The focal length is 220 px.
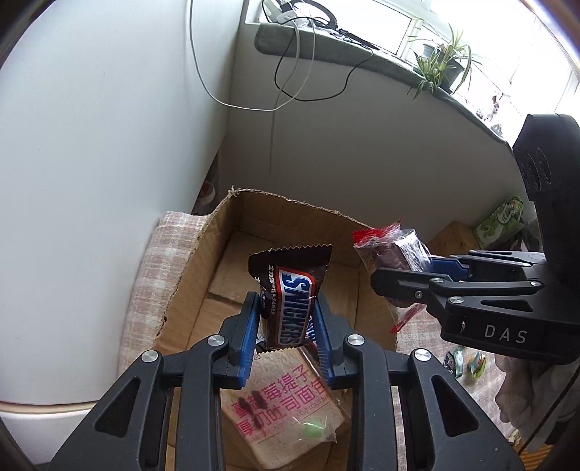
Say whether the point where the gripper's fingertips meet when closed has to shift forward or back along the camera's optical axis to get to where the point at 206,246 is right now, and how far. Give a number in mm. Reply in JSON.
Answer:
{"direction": "forward", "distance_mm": 49}

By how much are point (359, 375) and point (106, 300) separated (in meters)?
0.205

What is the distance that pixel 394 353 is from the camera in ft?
0.232

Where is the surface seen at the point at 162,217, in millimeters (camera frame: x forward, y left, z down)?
(245, 153, -29)

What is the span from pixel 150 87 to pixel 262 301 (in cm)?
21.8

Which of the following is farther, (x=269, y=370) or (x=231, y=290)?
(x=231, y=290)

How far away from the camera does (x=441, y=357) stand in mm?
212

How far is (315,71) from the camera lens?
0.393 metres

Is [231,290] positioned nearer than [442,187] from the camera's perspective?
Yes

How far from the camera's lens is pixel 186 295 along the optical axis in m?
0.157

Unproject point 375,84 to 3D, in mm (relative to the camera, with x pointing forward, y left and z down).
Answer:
(398, -211, -367)

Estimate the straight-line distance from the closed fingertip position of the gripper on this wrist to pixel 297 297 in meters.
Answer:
0.030

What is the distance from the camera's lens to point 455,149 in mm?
499

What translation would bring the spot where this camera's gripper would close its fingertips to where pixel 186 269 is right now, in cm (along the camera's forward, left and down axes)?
(2.0, 7.3, -1.3)

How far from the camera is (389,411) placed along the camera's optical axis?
0.138 ft

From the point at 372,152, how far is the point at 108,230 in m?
0.625

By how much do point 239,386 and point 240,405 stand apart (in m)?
0.091

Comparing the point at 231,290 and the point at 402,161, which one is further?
the point at 402,161

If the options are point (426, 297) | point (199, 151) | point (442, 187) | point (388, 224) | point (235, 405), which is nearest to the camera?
point (426, 297)

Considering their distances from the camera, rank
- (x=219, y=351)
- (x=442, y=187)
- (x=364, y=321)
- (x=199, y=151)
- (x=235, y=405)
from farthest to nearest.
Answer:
(x=442, y=187) > (x=199, y=151) > (x=364, y=321) > (x=235, y=405) > (x=219, y=351)

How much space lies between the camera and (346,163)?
0.604 m

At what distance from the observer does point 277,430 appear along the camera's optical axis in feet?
0.384

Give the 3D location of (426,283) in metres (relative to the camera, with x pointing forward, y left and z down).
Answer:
(0.107, -0.080, 0.024)

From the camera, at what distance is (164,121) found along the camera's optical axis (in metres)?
0.202

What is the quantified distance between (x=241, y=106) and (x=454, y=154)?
2.120 ft

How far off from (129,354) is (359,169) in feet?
2.217

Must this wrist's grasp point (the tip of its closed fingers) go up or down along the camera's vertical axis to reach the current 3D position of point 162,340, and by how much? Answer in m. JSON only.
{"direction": "down", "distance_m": 0.034}
